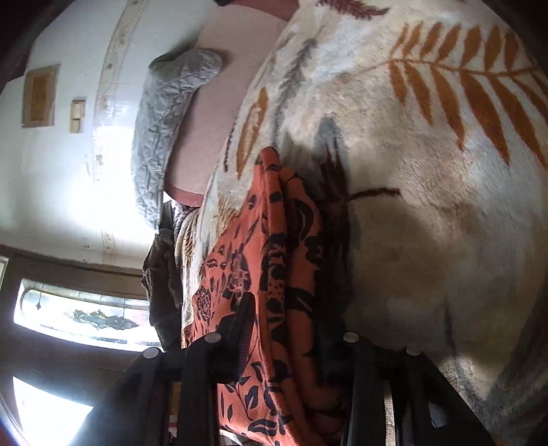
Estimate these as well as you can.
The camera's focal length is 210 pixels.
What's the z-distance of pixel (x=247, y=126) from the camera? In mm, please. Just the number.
351
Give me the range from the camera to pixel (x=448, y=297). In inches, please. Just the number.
2.6
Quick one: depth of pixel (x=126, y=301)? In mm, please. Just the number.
1123
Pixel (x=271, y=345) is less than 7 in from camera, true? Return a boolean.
true
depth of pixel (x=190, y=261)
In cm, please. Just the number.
65.7
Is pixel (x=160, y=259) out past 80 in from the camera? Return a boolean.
false
